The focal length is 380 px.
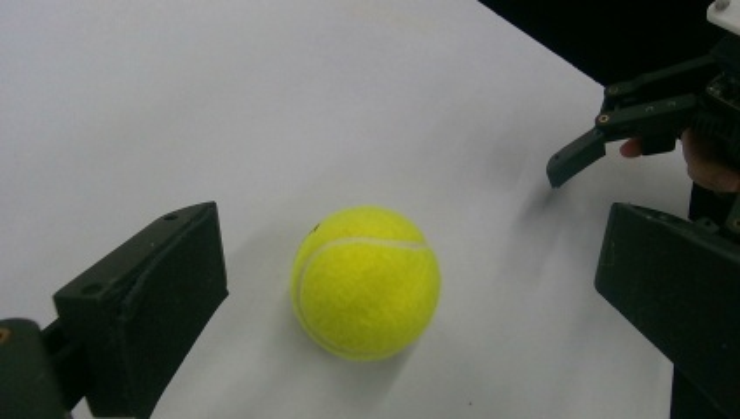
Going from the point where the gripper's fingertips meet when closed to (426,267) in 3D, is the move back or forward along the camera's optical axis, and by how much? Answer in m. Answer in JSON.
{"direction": "forward", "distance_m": 0.041}

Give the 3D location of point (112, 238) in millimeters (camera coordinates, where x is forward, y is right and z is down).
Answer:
(180, -123, 14)

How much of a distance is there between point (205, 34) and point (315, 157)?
12.1 centimetres

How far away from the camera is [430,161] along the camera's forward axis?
0.267 metres

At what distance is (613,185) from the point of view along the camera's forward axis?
12.41 inches

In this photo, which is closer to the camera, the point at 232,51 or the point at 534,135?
the point at 232,51

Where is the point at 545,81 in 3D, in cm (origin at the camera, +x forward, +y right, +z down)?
(35.9, 16.7, -12.2)

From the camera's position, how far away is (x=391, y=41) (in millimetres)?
319

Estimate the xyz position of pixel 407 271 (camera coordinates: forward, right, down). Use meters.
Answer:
(0.145, 0.014, 0.024)

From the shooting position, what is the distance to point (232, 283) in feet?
0.608

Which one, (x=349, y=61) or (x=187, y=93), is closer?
(x=187, y=93)

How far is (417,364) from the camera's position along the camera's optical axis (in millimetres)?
194

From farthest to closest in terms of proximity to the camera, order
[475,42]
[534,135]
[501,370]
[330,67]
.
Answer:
[475,42], [534,135], [330,67], [501,370]

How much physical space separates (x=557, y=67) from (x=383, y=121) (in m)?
0.222

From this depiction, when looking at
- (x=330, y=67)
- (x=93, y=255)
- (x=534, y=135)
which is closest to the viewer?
(x=93, y=255)

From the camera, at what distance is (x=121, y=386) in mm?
61

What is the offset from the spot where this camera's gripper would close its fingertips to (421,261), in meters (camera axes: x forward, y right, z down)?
(0.039, 0.011, 0.018)

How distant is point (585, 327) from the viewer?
0.780 ft

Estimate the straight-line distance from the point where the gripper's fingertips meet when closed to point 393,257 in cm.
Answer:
3.7

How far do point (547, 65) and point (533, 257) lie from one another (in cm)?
22.2

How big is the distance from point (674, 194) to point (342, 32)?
12.70 inches

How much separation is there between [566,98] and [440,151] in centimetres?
16.9

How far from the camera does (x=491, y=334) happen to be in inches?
8.47

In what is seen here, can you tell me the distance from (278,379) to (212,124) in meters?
0.149

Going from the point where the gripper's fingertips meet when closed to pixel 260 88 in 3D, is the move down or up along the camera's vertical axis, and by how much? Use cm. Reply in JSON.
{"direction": "up", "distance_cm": 8.3}

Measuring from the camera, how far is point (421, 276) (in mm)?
148

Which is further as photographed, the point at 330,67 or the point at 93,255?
the point at 330,67
